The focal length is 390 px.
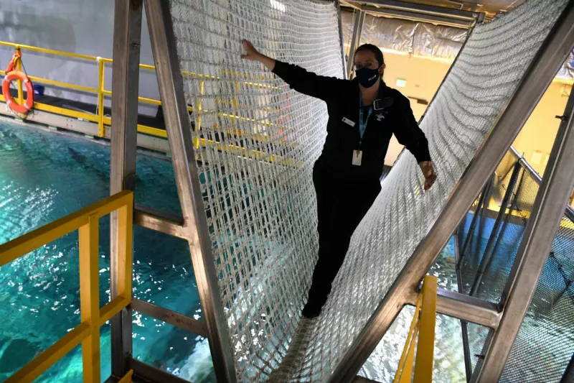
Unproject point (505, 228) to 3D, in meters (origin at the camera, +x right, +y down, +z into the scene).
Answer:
(1.51, 0.25, 2.71)

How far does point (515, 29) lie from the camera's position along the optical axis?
2289mm

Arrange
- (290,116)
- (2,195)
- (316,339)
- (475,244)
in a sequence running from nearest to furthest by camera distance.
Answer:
(316,339) → (290,116) → (475,244) → (2,195)

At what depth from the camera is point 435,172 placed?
2016 millimetres

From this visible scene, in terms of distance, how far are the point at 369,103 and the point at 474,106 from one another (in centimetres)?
61

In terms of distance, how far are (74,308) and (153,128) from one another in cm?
389

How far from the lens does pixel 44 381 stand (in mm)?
2299

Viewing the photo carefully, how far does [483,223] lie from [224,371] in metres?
2.77

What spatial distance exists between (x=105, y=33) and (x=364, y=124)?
274 inches

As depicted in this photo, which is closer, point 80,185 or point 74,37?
point 80,185

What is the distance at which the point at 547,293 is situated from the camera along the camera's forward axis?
206cm

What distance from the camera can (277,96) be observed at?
240 centimetres

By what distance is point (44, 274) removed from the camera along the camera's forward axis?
320 cm

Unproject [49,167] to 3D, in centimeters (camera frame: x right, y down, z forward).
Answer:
(-321, -32, 533)

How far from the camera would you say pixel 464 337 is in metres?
2.90

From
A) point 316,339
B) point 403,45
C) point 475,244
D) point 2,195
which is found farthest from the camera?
point 403,45

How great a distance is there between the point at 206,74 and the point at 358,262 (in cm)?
160

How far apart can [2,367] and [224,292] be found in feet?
5.84

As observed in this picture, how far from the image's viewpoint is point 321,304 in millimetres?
2350

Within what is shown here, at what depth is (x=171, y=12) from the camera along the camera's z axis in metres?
1.22

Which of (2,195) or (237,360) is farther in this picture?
(2,195)

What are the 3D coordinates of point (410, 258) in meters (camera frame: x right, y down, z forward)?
(0.41, 0.22, 1.31)

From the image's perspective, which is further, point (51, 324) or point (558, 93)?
point (558, 93)
